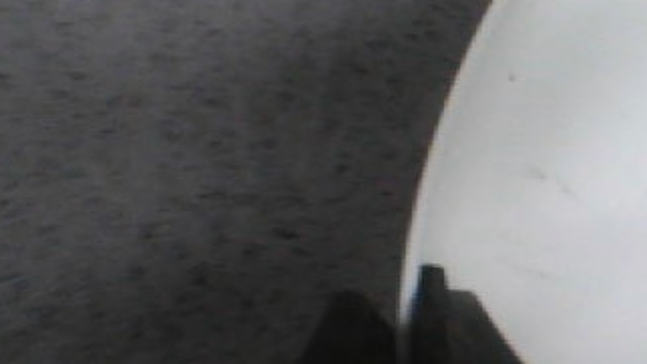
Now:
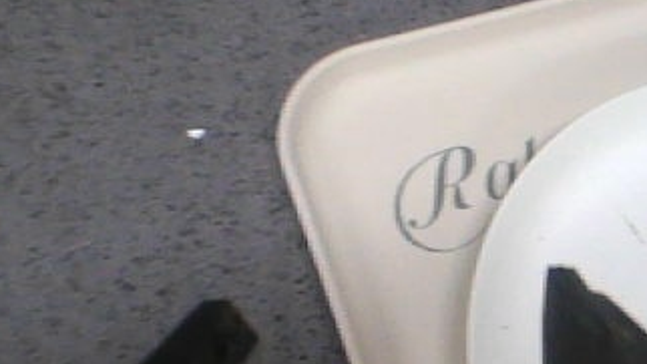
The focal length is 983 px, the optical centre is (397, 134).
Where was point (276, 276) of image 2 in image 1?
hidden
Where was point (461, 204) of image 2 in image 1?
out of view
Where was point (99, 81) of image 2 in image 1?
out of view
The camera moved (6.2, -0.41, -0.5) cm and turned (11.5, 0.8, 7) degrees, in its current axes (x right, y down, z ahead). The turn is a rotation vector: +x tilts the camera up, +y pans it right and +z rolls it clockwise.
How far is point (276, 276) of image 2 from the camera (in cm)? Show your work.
In image 1: hidden, so can't triangulate
Depth by eye ~ 28.4 cm
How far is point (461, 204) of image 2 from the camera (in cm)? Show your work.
In image 1: out of view, so can't triangulate
Depth by eye ~ 29.6 cm
